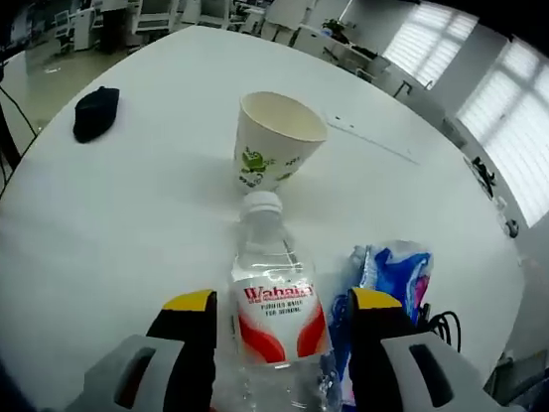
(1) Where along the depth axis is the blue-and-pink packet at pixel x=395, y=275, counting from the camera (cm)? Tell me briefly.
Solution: Approximately 14.8 centimeters.
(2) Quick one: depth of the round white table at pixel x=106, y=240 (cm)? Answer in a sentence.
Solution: That's 12.8 centimeters.
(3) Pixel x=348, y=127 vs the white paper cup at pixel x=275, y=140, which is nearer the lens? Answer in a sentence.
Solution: It's the white paper cup at pixel x=275, y=140.
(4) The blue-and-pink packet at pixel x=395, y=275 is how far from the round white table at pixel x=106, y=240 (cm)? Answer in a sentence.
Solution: It's about 23.9 centimeters.
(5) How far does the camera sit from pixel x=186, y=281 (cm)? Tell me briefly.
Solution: About 13.8 centimeters.
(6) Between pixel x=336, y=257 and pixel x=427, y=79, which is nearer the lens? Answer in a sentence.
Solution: Pixel x=336, y=257 is closer to the camera.
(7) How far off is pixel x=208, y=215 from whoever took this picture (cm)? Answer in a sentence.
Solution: I'd say 17.5 centimeters.
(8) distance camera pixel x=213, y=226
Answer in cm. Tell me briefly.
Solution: 17.1 centimeters.
